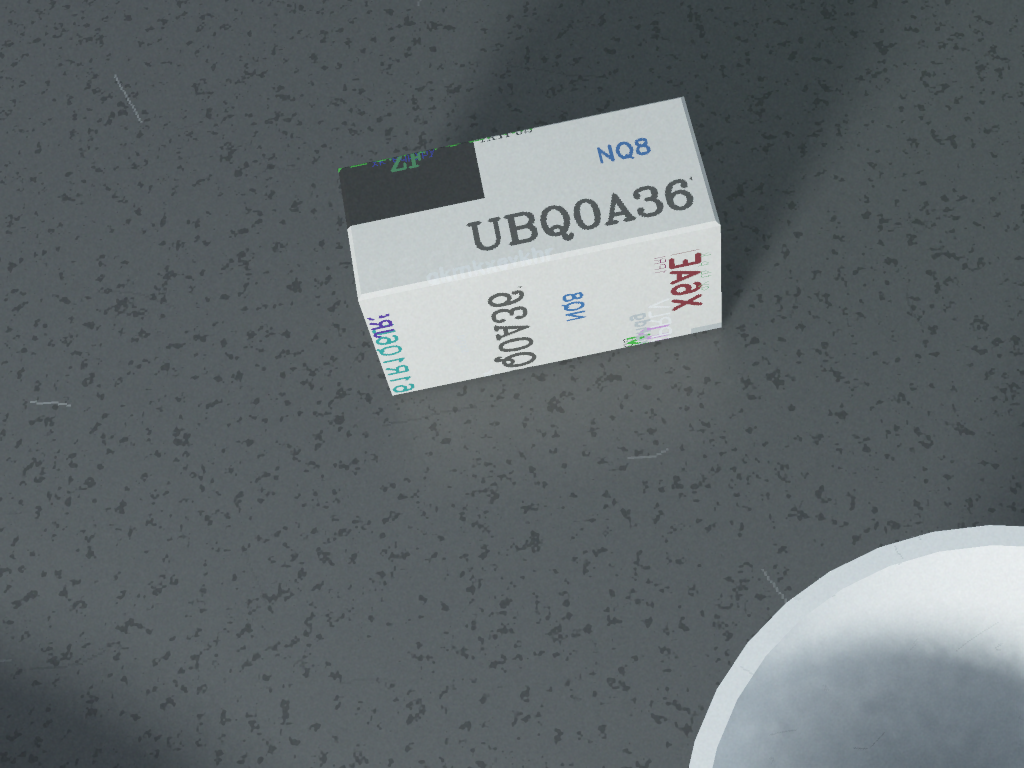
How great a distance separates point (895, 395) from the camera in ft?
1.14

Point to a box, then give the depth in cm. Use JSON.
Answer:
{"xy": [535, 246], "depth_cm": 32.8}

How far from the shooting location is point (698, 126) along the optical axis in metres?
0.39

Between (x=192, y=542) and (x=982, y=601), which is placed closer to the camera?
(x=982, y=601)

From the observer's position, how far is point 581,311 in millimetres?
344

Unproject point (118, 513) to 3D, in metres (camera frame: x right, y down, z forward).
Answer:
(-0.081, 0.027, 0.355)

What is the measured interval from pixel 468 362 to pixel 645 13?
10.4cm

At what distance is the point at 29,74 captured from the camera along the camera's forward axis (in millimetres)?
415

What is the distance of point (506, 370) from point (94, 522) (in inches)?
3.56

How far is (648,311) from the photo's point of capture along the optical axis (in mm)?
349

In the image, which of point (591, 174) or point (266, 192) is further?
point (266, 192)

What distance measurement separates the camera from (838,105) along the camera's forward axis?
0.38 m

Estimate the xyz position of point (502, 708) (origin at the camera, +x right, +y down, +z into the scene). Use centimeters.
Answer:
(-0.2, 6.1, 32.6)

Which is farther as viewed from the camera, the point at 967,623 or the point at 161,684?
the point at 161,684

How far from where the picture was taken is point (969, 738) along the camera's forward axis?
28.0 centimetres

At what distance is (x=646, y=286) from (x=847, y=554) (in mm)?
65

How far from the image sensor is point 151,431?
0.36m

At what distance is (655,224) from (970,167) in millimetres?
87
